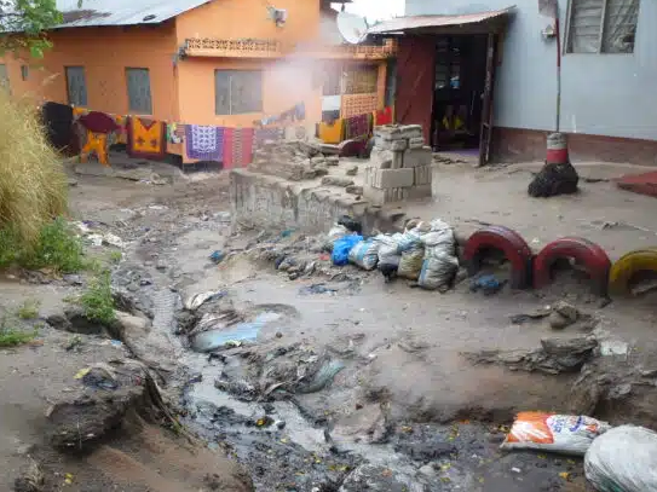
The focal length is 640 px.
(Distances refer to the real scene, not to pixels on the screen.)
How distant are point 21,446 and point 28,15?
10.7m

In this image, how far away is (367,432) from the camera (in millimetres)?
5122

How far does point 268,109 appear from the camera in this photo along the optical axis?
17.0 meters

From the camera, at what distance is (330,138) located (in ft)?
57.6

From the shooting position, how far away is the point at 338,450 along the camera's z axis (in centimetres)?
494

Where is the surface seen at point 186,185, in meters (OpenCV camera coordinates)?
(-3.37, -1.44, 15.22)

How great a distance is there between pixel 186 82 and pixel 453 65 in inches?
237

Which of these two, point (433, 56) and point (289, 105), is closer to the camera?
point (433, 56)

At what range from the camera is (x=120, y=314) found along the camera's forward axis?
21.6 ft

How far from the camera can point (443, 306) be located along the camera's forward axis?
22.6 feet

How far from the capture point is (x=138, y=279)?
9120 mm

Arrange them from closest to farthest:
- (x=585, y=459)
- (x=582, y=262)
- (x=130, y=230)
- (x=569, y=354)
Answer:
(x=585, y=459)
(x=569, y=354)
(x=582, y=262)
(x=130, y=230)

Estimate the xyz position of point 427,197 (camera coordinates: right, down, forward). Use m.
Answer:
(1.41, -0.68, 9.35)

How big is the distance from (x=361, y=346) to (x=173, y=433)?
2.35 meters

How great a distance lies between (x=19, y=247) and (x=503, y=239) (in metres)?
5.13

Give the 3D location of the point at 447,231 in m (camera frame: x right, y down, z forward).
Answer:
(1.35, -0.16, 7.48)

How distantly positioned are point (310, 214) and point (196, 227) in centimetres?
334

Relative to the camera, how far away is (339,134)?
17.7 m

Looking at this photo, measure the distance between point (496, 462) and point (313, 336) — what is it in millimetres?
2465

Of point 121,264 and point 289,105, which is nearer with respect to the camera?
point 121,264

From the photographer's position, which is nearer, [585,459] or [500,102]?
[585,459]

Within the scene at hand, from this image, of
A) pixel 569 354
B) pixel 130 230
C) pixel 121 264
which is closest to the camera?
pixel 569 354

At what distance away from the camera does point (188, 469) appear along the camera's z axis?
3.93 m
